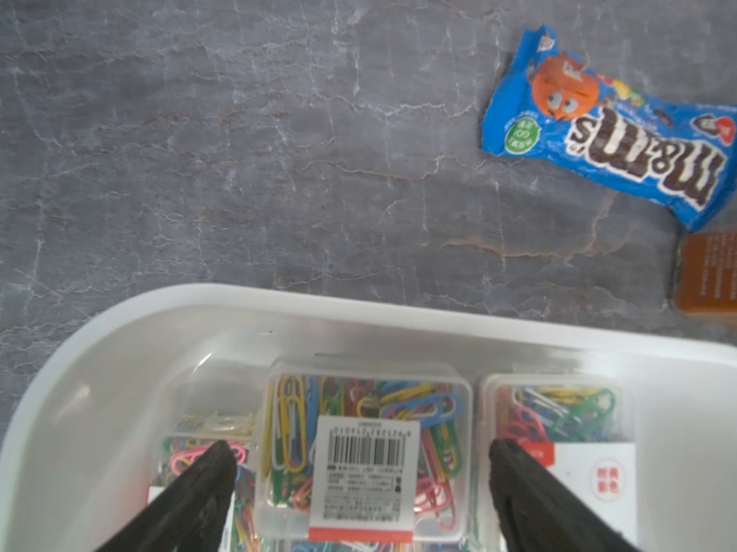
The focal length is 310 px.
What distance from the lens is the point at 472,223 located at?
16.1cm

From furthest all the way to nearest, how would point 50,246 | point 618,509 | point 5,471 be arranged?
point 50,246
point 618,509
point 5,471

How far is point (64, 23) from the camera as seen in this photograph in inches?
5.79

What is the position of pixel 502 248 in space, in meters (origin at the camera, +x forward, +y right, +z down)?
(0.161, 0.069, -0.013)

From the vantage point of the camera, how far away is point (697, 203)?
158 mm

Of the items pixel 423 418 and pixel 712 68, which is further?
pixel 712 68

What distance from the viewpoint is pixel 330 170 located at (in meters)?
0.155

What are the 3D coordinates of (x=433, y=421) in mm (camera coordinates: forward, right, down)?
(101, 21, 45)

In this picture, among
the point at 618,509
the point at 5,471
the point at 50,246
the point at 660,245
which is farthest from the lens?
the point at 660,245

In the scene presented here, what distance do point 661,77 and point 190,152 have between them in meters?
0.257

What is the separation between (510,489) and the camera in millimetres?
83

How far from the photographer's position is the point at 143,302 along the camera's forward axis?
8.0 centimetres

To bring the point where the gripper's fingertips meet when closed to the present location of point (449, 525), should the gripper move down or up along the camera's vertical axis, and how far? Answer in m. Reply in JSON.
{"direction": "down", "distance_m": 0.024}

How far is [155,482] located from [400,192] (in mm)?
154

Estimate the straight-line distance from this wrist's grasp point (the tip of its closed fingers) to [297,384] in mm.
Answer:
29

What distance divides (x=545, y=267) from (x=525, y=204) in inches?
1.28

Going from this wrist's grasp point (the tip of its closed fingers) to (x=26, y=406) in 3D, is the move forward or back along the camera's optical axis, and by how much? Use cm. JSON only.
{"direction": "back", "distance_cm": 1.9}

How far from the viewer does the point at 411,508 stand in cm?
9.6

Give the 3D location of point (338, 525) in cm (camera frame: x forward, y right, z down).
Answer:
(9.4, -0.9, 7.2)

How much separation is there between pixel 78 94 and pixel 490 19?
0.695 feet

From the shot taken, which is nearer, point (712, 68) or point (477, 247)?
point (477, 247)

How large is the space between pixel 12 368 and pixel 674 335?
0.325 meters

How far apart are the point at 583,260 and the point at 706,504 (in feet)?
0.441

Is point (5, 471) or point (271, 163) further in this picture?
point (271, 163)

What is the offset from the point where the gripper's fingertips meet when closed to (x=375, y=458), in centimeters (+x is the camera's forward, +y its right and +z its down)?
(0.1, 0.4, 0.2)

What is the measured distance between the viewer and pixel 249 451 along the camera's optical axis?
121 millimetres

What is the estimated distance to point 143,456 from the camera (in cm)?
11.2
